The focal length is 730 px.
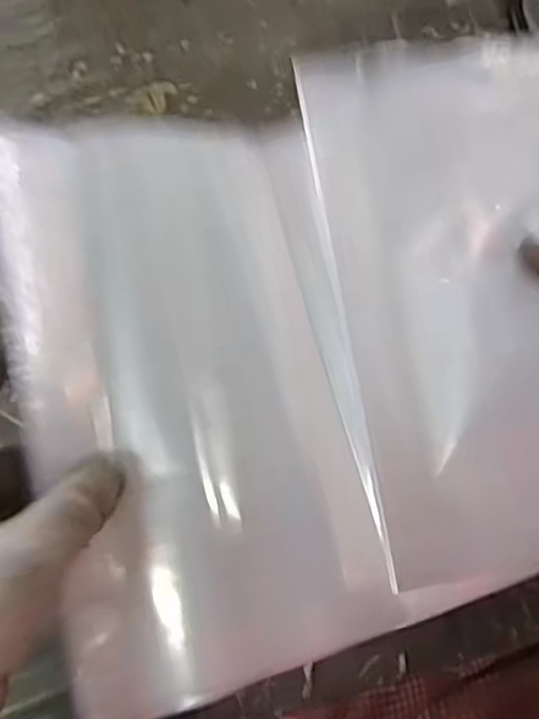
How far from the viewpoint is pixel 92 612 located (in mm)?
318

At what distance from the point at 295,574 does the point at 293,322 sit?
124mm

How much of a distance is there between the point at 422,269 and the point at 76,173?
0.560 feet

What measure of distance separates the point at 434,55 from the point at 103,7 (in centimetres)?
24.0

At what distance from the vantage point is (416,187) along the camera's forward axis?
0.357 metres

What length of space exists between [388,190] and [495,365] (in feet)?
0.334

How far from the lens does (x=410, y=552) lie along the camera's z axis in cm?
33.8

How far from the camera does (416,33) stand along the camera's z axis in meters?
0.473

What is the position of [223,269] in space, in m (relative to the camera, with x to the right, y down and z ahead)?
(-0.021, -0.046, 0.375)

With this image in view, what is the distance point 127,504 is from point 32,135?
0.578ft

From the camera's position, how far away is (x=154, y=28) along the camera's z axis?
19.05 inches

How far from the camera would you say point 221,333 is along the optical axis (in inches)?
14.52

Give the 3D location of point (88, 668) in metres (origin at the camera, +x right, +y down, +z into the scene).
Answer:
(-0.072, 0.127, 0.312)

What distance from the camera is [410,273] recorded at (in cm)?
34.9

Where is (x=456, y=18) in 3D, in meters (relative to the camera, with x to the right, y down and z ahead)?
(0.127, -0.226, 0.472)

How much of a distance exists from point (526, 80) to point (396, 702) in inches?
14.70

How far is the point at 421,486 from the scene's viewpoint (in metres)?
0.342

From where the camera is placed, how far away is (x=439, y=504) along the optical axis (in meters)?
0.340
